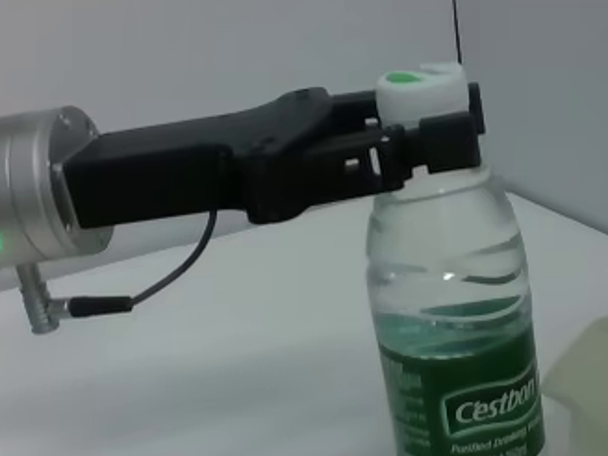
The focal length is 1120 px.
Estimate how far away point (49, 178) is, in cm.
41.0
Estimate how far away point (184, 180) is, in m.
0.403
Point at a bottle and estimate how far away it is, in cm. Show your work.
Position in the image: (449, 280)
Opposite edges: (382, 365), (532, 346)
Span in pixels = sqrt((532 - 382)^2 + (365 - 346)^2) = 151 px
Physical span: about 5.8 cm
Distance = focal length * physical span / span in pixels = 1120 * 5.8 / 151 = 43.0 cm
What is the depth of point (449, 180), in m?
0.402
